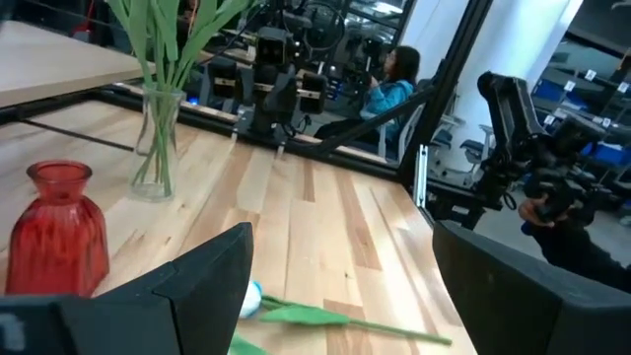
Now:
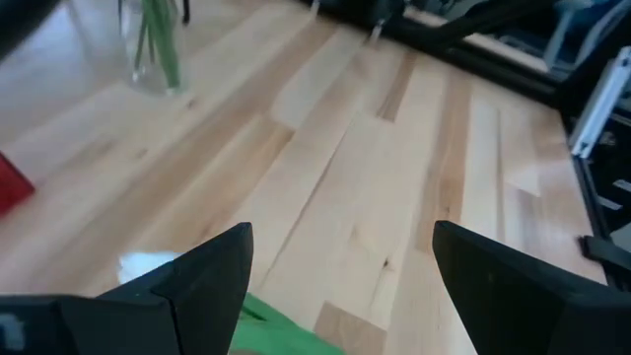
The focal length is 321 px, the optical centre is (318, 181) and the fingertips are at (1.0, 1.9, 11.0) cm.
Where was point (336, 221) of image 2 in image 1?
[309, 260]
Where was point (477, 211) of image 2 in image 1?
[382, 242]
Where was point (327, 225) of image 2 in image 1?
[305, 262]
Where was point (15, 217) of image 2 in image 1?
[102, 289]
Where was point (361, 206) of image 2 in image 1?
[318, 249]
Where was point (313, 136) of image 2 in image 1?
[272, 216]
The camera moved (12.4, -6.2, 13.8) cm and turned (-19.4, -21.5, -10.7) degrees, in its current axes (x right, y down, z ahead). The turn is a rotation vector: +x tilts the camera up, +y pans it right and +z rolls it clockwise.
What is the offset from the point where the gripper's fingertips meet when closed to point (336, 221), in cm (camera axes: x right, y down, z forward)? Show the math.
Match in image 1: (309, 260)
Lens distortion: small
With the camera's turn undone = (309, 260) rotated by (19.4, 21.5, 10.7) degrees = (428, 159)
Shift in x = 428 - 336 = 92 px
Pixels from centre = 428 - 318 = 110 px
Depth = (focal length × move right - pixels from centre × move ahead) / shift = (321 × 12.4 - 110 × 13.8) / 92 = (3980.4 - 1518) / 92 = 2462.4 / 92 = 26.8 cm
Right of the camera = (x - centre x) × depth / focal length = (336 - 318) × 26.8 / 321 = 1.5 cm
Down from the camera = (y - centre y) × depth / focal length = (221 - 181) × 26.8 / 321 = 3.3 cm
From the fingertips = (right, down, depth) - fingertips = (1.5, 3.3, 26.8) - (1.0, 1.9, 11.0) = (0.5, 1.4, 15.8) cm
Between the fingers? no
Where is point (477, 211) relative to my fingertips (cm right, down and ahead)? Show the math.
Match in image 1: (382, 242)
Lens distortion: small
With the camera's turn undone = (382, 242) rotated by (19.4, 21.5, 10.7) degrees = (519, 158)
Shift in y = 158 - 211 = -53 px
Pixels from centre = 158 - 181 = -23 px
Depth = (focal length × move down - pixels from centre × move ahead) / shift = (321 × (-6.2) - (-23) × 13.8) / (-53) = (-1990.2 - (-317.4)) / (-53) = -1672.8 / (-53) = 31.6 cm
Right of the camera ≈ 15.9 cm
Down from the camera ≈ 3.0 cm
From the fingertips = (right, down, depth) - fingertips = (15.9, 3.0, 31.6) - (1.0, 1.9, 11.0) = (14.9, 1.1, 20.6) cm
Between the fingers? no
